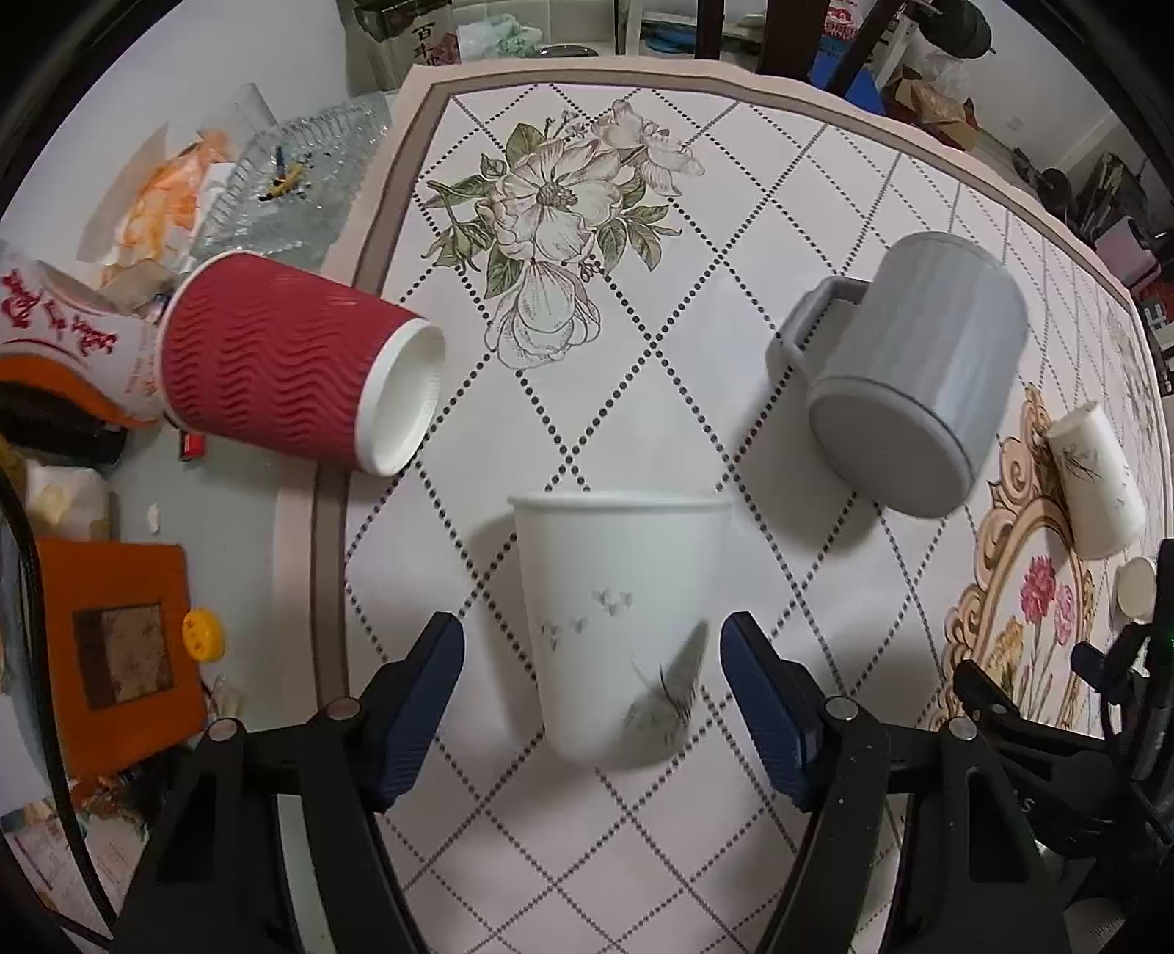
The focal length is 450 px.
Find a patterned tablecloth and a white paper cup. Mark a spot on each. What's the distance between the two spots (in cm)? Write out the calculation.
Patterned tablecloth: at (588, 412), depth ≈ 18.6 cm
White paper cup: at (617, 624), depth ≈ 11.6 cm
Offset across the image ≈ 7.0 cm
Depth offset = 18.6 - 11.6 = 7.0 cm
Total distance = √(offset across the image² + depth offset²) = √(7.0² + 7.0²) = 9.9 cm
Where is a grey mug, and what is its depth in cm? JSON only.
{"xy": [918, 368], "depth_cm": 11.4}
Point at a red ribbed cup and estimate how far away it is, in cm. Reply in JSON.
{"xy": [287, 368], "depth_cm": 12.1}
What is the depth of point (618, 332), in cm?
19.0
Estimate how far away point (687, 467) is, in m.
0.184
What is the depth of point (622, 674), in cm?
11.8
